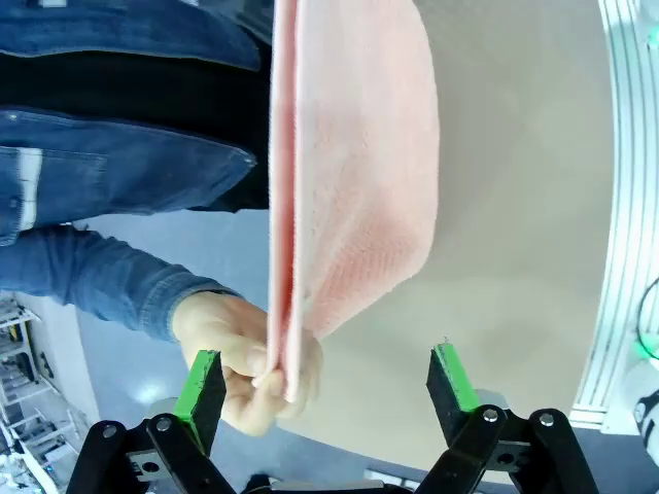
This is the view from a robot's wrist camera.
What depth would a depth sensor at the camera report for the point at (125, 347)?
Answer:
That's 241.5 cm.
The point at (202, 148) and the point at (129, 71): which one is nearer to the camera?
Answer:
The point at (129, 71), I think.
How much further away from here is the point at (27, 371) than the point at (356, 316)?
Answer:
About 252.6 cm.
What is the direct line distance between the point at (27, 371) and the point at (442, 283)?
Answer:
Roughly 470.9 cm in a straight line.
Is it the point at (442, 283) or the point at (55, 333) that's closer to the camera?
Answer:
The closer one is the point at (442, 283).
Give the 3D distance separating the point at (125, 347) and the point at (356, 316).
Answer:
I get 240.4 cm.
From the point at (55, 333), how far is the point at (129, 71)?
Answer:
They're about 349.9 cm apart.
